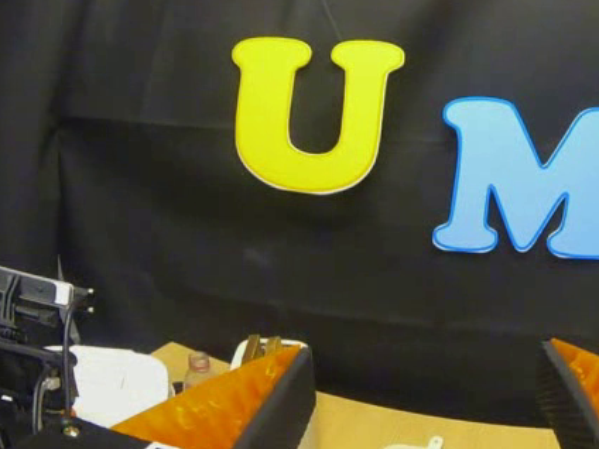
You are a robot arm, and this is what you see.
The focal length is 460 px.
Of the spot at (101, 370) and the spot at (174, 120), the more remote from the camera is the spot at (174, 120).
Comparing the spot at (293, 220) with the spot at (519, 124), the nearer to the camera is the spot at (519, 124).
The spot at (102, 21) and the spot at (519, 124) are 0.967 meters apart.
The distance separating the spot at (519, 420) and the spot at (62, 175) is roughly 1.166 meters.
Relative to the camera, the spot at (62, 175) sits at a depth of 1.017 meters.
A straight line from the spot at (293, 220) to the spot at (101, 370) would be 0.453 meters long.
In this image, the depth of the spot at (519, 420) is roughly 0.744 meters.
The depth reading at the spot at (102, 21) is 0.932 meters.
